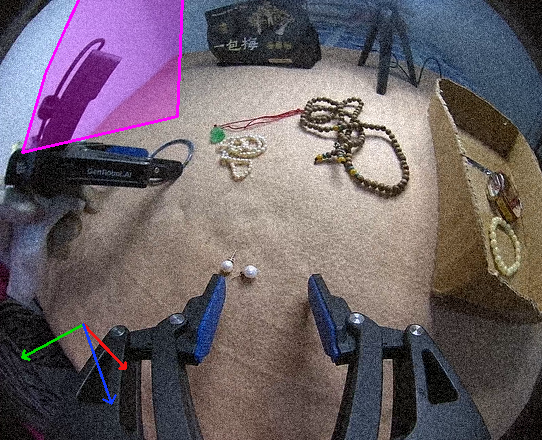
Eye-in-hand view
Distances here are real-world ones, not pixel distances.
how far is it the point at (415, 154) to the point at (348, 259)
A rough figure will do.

about 14 cm

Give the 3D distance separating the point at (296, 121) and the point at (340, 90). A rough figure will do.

about 11 cm

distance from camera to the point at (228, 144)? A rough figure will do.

about 20 cm

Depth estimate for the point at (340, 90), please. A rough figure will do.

about 24 cm

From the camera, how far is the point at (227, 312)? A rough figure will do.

about 13 cm

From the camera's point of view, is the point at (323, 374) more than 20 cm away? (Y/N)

N

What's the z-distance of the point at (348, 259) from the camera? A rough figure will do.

about 13 cm

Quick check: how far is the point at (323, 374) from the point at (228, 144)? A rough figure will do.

about 21 cm

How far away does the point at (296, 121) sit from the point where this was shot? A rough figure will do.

about 21 cm

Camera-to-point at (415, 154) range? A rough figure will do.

about 17 cm

